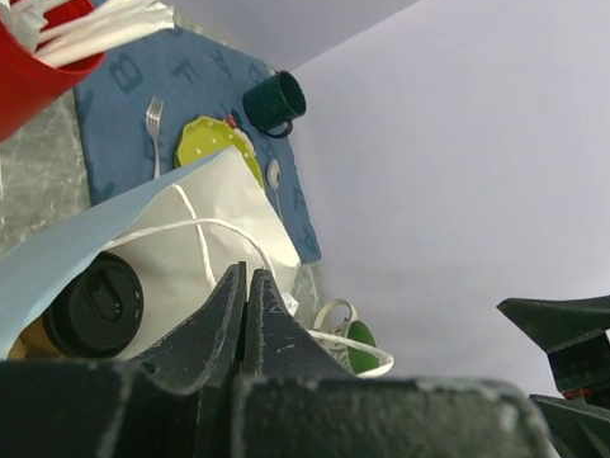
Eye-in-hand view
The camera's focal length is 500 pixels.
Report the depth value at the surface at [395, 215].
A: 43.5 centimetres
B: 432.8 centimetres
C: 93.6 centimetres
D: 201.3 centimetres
C
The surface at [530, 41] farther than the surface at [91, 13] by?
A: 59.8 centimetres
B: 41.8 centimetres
B
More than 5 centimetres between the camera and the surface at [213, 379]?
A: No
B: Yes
B
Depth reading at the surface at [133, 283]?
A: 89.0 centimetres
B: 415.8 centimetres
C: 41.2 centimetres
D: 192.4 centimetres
C
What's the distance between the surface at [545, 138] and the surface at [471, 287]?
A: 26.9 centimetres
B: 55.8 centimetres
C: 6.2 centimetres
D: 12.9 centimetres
A
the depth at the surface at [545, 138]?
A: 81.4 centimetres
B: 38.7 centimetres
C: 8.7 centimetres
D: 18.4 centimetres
A
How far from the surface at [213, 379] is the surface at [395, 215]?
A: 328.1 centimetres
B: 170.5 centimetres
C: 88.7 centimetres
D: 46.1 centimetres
C
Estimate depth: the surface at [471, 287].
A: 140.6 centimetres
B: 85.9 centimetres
B
